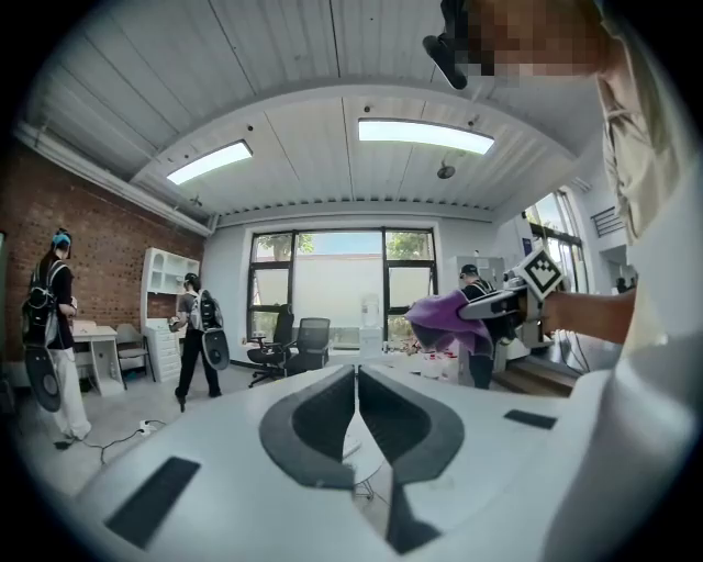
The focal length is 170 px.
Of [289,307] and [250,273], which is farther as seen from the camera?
[250,273]

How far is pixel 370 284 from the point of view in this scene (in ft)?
9.86

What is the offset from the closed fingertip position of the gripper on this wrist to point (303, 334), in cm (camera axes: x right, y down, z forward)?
(-77.5, 74.7, 227.3)

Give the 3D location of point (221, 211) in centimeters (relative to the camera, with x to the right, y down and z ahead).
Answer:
(-273.9, -145.9, 270.3)

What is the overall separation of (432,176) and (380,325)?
100.33 inches

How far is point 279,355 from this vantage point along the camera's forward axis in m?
2.04

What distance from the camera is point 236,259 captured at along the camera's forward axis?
2867mm

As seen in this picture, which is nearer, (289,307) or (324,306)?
(289,307)

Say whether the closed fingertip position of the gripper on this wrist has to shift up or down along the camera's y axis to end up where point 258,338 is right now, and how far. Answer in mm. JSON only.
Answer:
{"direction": "down", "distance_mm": 868}

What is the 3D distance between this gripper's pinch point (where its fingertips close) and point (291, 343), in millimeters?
2418

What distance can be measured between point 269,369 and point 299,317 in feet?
3.50

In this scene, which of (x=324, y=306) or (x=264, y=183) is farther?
(x=324, y=306)

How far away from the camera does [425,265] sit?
9.700ft

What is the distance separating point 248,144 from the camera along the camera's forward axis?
1386 millimetres

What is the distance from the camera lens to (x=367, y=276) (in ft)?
9.94

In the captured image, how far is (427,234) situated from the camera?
3040 mm

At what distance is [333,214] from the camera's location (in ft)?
9.23

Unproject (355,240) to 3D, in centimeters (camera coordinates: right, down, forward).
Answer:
(2.3, -79.5, 313.4)

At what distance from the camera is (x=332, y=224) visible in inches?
116.74

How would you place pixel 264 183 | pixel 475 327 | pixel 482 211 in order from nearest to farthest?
pixel 475 327, pixel 264 183, pixel 482 211

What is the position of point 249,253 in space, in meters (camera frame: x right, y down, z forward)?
(-2.206, -0.611, 3.122)

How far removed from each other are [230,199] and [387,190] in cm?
277.8

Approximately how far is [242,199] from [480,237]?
4507 mm

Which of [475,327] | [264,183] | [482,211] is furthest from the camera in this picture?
[482,211]

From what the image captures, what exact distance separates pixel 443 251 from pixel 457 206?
37.70 inches

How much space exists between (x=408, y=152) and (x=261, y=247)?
3203mm

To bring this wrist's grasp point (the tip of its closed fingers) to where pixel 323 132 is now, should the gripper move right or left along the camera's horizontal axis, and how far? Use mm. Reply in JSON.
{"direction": "left", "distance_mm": 337}
